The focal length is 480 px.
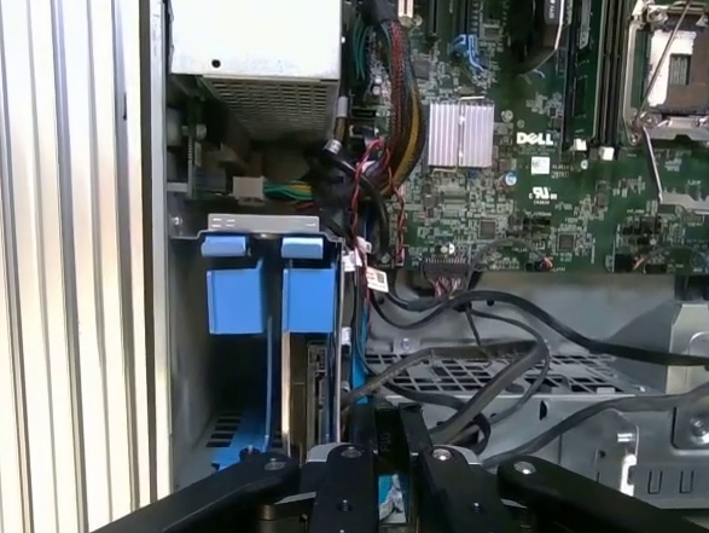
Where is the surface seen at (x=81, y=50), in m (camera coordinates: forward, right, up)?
(0.322, -0.186, 0.147)

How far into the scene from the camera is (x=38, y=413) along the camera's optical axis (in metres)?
0.34

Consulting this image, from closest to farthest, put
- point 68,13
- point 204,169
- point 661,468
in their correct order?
point 204,169 < point 661,468 < point 68,13

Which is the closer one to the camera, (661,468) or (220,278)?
(220,278)

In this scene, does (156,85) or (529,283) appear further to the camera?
(529,283)

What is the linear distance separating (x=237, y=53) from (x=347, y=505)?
0.16 metres

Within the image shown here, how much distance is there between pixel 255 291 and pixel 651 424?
0.787ft

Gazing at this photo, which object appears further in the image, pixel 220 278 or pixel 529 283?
pixel 529 283

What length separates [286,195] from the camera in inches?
10.12

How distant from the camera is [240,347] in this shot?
0.33 m

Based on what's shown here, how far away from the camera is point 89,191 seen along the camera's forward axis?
32.9cm

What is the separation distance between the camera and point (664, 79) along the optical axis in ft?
1.11

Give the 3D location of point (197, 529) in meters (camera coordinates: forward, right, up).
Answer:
(0.082, -0.028, -0.046)

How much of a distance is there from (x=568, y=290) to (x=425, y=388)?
0.16 meters

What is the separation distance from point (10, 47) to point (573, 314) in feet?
1.44

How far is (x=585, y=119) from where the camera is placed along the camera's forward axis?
31.5 centimetres

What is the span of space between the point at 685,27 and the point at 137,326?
1.439ft

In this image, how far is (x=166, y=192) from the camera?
0.598 feet

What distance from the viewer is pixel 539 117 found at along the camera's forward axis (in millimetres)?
334

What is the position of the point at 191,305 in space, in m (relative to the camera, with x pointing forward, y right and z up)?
(0.216, -0.074, -0.018)

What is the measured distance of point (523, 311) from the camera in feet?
1.17

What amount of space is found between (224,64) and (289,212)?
10.6 centimetres

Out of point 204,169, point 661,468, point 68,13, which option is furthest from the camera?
point 68,13
